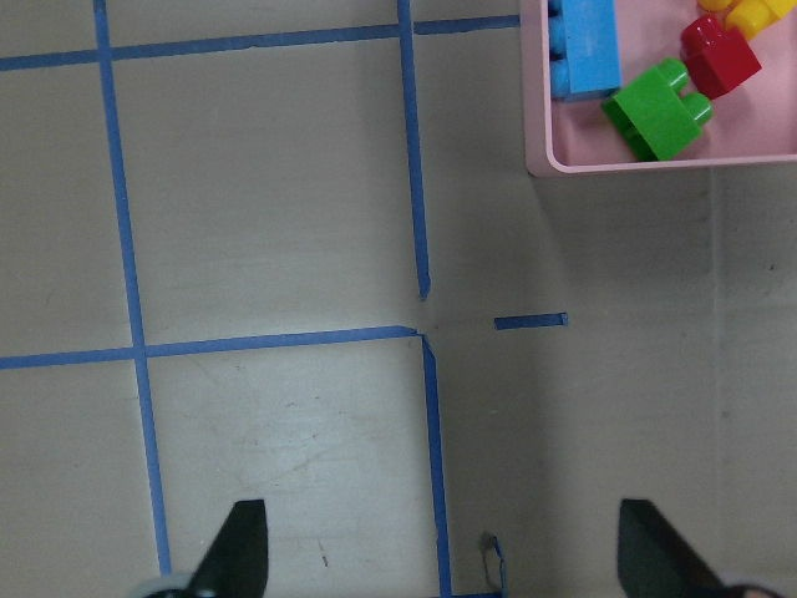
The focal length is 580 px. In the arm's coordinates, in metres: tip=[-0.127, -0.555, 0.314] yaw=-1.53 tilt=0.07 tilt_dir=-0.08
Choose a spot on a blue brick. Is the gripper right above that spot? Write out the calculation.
Blue brick: pixel (582, 25)
Going straight down, the gripper lands at: (417, 352)
Offset right in the picture ~ 0.125 m
Offset up in the picture ~ 0.242 m
Picture right, in the arm's axes = (cos(yaw), sin(yaw)) = (cos(-1.53), sin(-1.53)) = (0.041, -0.999)
Picture up, in the arm's axes = (-sin(yaw), cos(yaw)) = (0.999, 0.041)
Move = offset right * picture right + offset up * picture up = 0.125 * (0.041, -0.999) + 0.242 * (0.999, 0.041) = (0.247, -0.115) m
New position = tip + move = (-0.127, -0.555) + (0.247, -0.115) = (0.120, -0.670) m
Distance to move = sqrt(0.247**2 + (-0.115)**2) = 0.272 m
Lined up (within 0.02 m)? 0.272 >= 0.02, so no
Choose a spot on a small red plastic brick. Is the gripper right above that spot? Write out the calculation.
Small red plastic brick: pixel (720, 61)
Going straight down, the gripper lands at: (417, 352)
Offset right in the picture ~ 0.227 m
Offset up in the picture ~ 0.215 m
Picture right, in the arm's axes = (cos(yaw), sin(yaw)) = (cos(-1.53), sin(-1.53)) = (0.041, -0.999)
Picture up, in the arm's axes = (-sin(yaw), cos(yaw)) = (0.999, 0.041)
Move = offset right * picture right + offset up * picture up = 0.227 * (0.041, -0.999) + 0.215 * (0.999, 0.041) = (0.224, -0.218) m
New position = tip + move = (-0.127, -0.555) + (0.224, -0.218) = (0.097, -0.773) m
Distance to move = sqrt(0.224**2 + (-0.218)**2) = 0.313 m
Lined up (within 0.02 m)? 0.313 >= 0.02, so no
